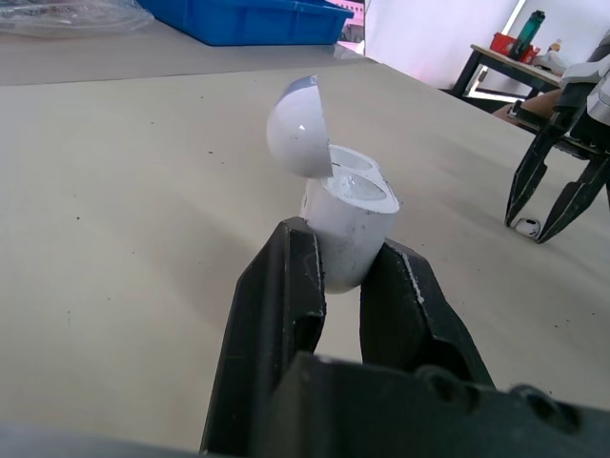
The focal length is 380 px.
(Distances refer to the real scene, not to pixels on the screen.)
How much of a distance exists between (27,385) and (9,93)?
0.212 m

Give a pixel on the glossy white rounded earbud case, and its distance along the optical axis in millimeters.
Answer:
(350, 207), 75 millimeters

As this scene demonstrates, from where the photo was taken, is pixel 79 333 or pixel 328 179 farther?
pixel 79 333

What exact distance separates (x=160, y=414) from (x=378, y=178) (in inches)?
3.69

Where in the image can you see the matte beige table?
(123,192)

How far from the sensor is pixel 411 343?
0.065m

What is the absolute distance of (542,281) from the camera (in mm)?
245

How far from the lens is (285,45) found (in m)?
0.567

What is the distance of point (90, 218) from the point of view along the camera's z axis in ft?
0.557

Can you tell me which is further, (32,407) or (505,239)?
(505,239)

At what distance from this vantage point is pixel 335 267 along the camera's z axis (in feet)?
0.272

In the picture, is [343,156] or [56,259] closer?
[343,156]

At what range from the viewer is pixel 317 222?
0.265 feet

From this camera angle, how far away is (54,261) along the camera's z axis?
14.8cm

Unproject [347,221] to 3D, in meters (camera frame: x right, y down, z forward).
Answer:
(0.009, -0.002, 0.077)

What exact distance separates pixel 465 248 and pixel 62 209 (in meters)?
0.233

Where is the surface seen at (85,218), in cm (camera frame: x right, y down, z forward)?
(-10.1, -0.5, 16.9)

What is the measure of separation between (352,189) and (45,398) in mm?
109

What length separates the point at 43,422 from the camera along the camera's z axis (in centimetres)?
10.5
